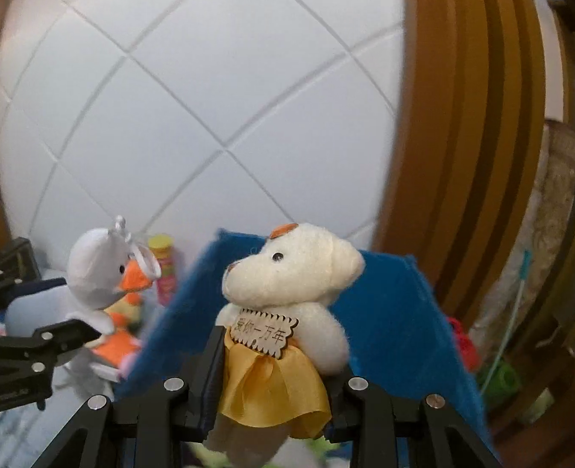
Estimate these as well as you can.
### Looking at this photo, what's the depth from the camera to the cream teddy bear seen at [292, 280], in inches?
3.6 in

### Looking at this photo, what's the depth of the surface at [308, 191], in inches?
28.0 in

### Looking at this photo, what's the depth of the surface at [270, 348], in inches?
3.0 in

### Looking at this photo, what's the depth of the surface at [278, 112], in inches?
24.4 in

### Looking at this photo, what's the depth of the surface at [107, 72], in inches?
20.4 in

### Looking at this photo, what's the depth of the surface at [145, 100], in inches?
22.6 in

